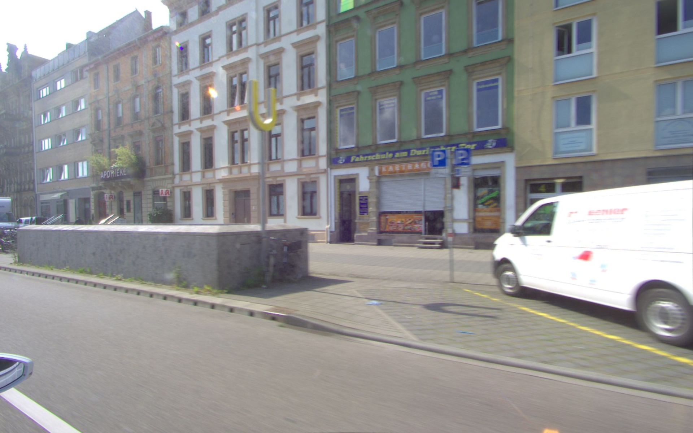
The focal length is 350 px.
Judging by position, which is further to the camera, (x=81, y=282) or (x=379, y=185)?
(x=379, y=185)

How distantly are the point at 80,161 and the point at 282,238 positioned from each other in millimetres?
36000

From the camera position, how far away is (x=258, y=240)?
858 centimetres

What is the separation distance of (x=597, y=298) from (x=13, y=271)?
16.4 meters

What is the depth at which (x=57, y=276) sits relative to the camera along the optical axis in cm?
1010

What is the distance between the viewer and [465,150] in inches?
605

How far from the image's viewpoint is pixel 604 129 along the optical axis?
12.8 m

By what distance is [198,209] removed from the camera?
2543cm

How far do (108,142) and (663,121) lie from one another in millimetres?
37929

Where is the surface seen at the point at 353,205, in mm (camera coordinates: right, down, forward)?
(343, -877, 18541)

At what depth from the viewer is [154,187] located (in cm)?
2820

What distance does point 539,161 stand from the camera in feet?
45.5

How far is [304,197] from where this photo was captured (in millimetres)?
20776

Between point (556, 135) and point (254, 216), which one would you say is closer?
point (556, 135)

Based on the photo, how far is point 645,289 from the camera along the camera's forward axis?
423 centimetres

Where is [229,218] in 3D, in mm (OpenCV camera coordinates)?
(-7952, -268, 23998)

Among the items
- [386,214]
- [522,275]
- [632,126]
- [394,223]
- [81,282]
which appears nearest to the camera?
[522,275]

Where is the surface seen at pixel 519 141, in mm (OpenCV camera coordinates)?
(6926, -3137, 14244)

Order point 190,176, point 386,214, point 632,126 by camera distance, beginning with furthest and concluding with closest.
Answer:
point 190,176 → point 386,214 → point 632,126

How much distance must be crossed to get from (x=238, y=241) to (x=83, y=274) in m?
5.30

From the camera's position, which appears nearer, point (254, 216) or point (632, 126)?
point (632, 126)

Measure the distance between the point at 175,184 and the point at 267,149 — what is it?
28.4 feet

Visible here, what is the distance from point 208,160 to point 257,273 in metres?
18.4
